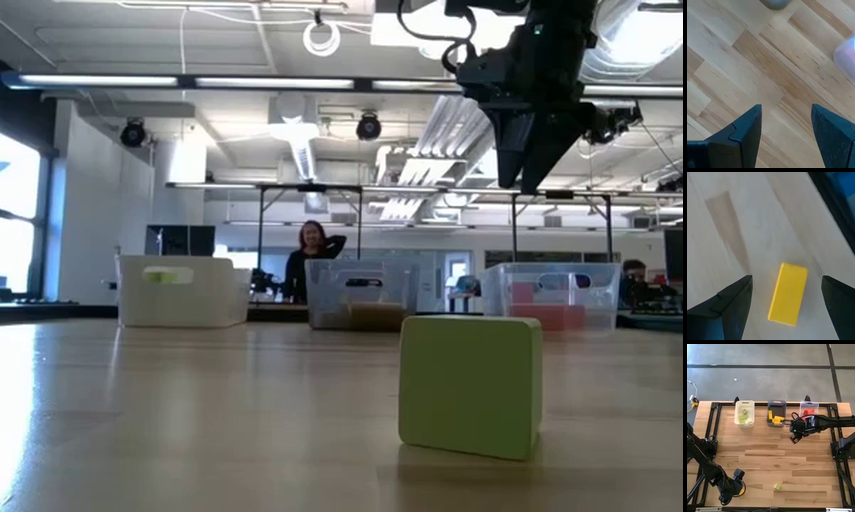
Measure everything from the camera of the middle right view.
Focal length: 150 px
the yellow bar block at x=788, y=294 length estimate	60 millimetres
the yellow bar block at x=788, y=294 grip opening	29 millimetres
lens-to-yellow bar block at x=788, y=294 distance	155 millimetres
